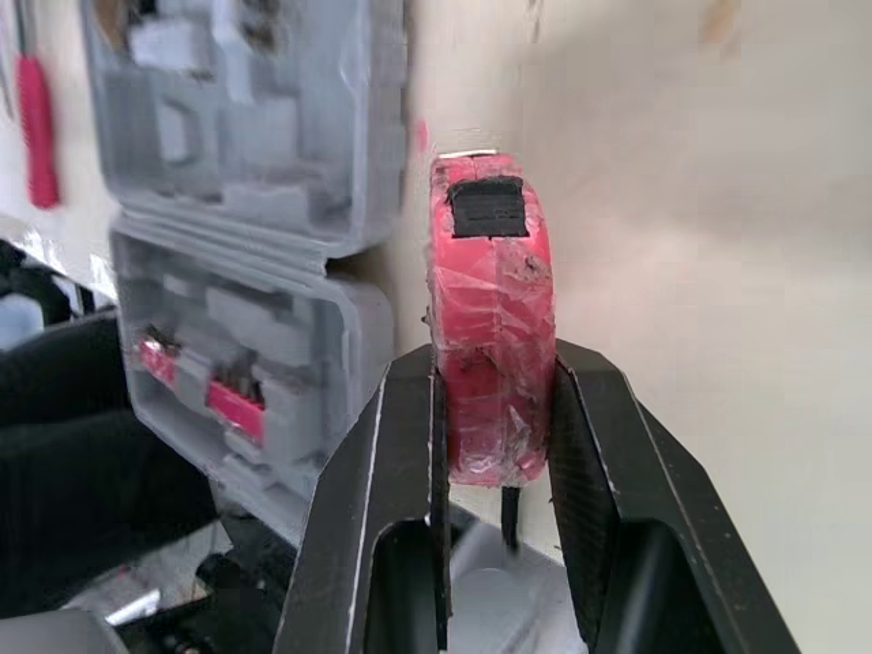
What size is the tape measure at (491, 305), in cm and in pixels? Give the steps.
Real size ≈ 5.7 cm
Opposite edges: (486, 151), (498, 486)
Size in pixels = √((498 - 486)² + (486 - 151)²) = 335 px
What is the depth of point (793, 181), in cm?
10.5
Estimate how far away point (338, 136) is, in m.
0.17
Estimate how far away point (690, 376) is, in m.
0.12
